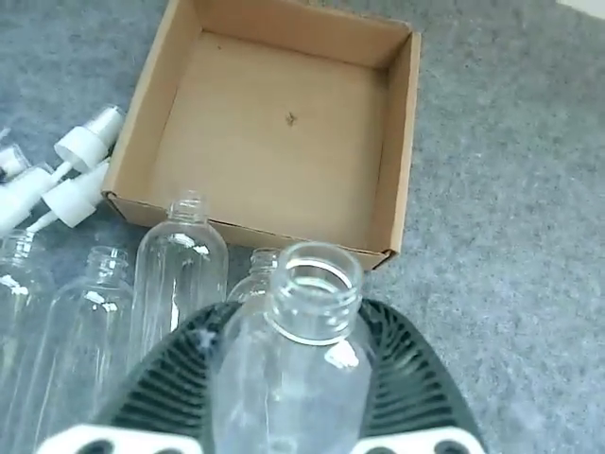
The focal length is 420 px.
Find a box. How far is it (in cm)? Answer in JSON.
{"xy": [285, 132], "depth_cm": 28.0}
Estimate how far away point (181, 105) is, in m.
0.276
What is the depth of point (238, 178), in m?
0.265
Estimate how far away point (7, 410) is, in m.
0.206
